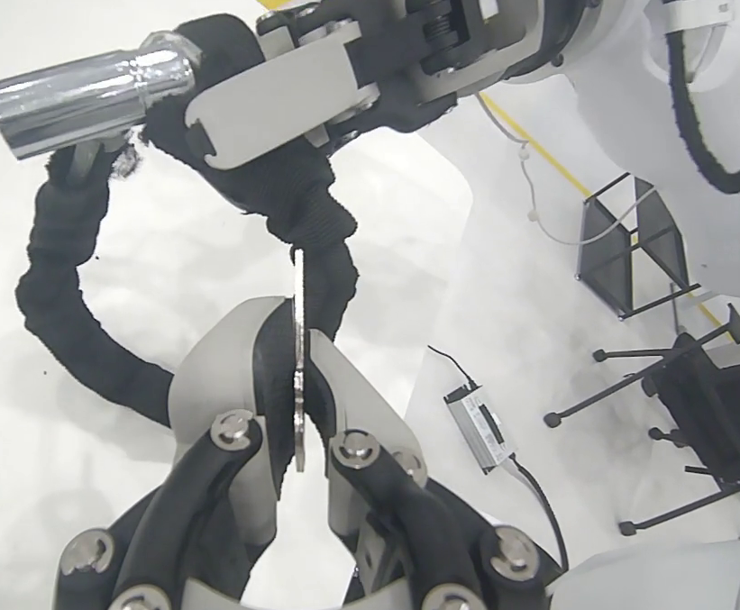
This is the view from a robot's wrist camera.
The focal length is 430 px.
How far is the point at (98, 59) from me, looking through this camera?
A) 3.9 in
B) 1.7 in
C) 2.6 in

A

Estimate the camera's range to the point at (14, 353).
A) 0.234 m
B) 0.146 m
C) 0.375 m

A

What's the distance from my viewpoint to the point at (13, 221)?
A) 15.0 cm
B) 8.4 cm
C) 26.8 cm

C

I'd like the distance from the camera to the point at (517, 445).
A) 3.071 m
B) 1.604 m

B

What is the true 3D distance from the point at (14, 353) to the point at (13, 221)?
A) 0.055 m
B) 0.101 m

B

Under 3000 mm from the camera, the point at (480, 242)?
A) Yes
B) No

A

